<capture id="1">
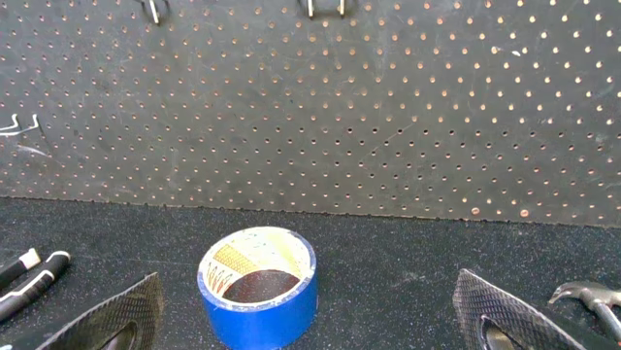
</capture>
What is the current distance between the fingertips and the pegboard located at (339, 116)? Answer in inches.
9.9

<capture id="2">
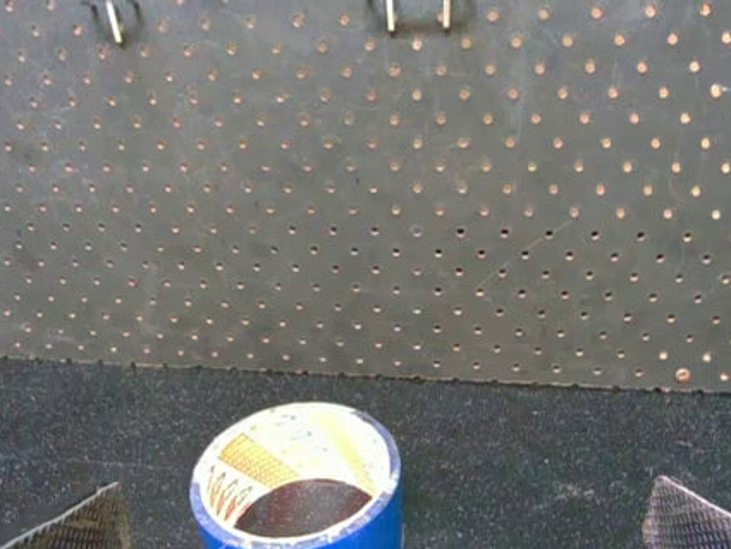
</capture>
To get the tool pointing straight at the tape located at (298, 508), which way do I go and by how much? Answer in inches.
1.9 left, then 6.0 down

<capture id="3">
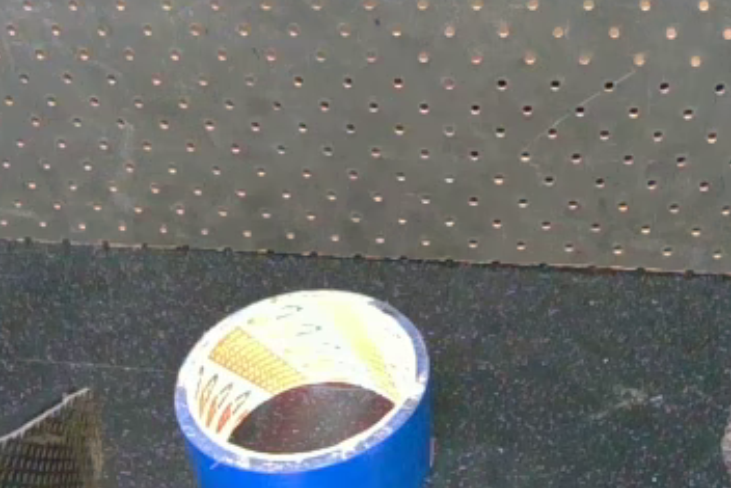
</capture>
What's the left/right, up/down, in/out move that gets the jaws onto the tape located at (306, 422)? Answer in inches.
1.9 left, then 5.9 down, then 5.2 forward

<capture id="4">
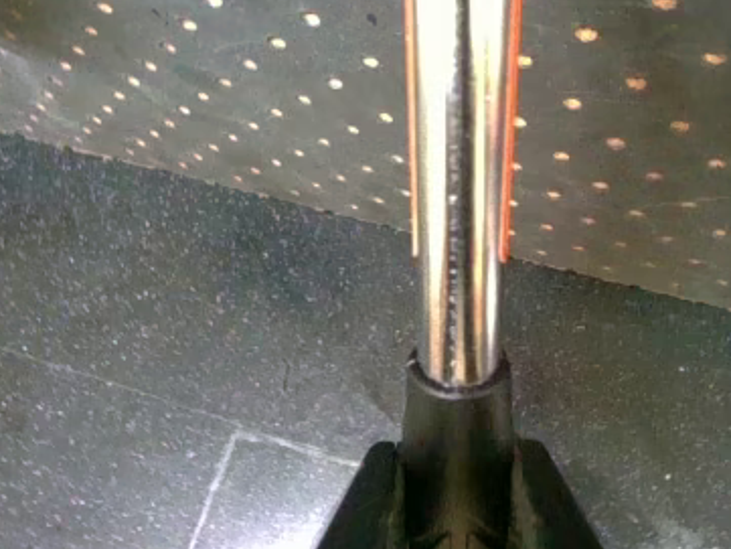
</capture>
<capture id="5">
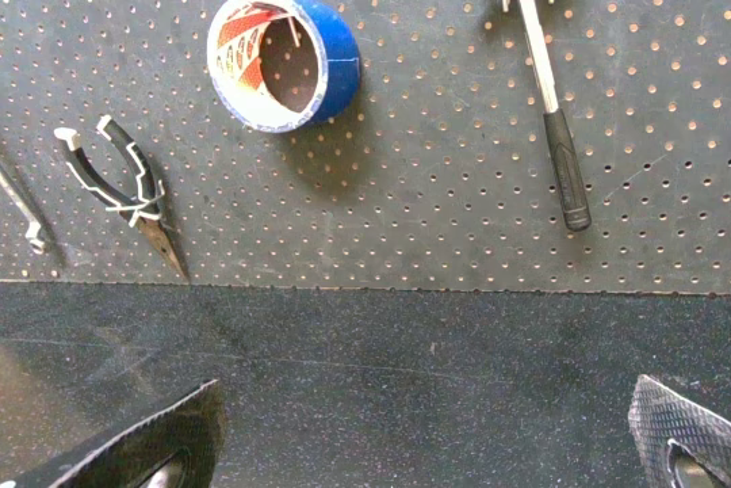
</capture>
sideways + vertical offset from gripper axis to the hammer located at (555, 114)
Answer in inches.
3.3 right, then 0.4 up

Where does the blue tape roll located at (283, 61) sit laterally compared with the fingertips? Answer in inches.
4.6 left

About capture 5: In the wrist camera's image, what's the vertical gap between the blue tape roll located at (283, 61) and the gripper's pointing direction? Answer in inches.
1.5 up

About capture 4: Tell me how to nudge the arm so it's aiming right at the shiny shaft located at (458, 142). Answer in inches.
0.0 right, then 2.1 up

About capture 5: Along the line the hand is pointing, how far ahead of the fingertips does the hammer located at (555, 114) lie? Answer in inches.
9.4

